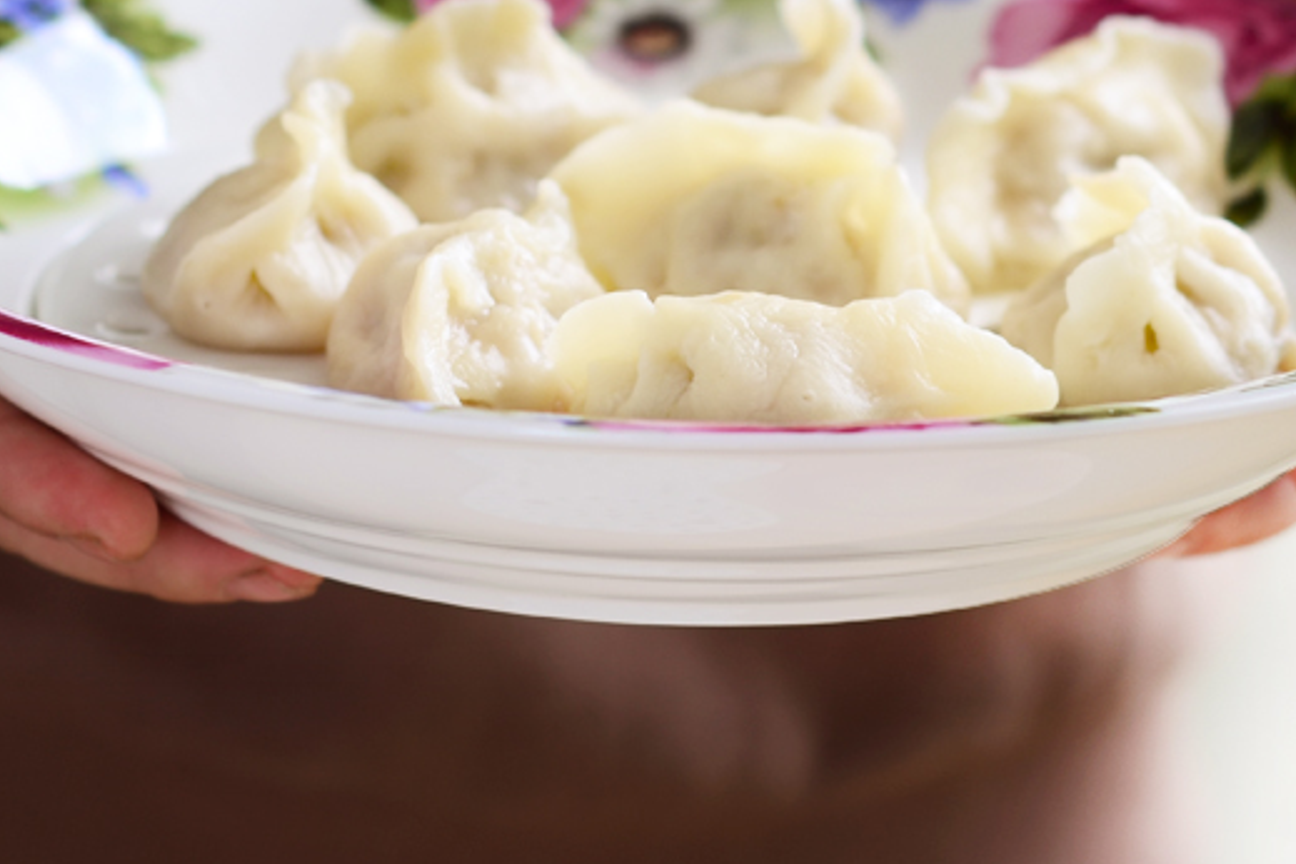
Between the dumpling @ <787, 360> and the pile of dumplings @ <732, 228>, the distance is 4.9 cm.
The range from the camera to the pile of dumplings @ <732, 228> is 39.2 cm.
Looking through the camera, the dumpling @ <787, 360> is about 34.6 cm away.
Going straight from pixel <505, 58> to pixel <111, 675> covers 10.6 cm.
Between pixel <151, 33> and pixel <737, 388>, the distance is 12.6 cm.
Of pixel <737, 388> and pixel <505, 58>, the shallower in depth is pixel <737, 388>.
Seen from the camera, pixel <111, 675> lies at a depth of 45.0 cm.
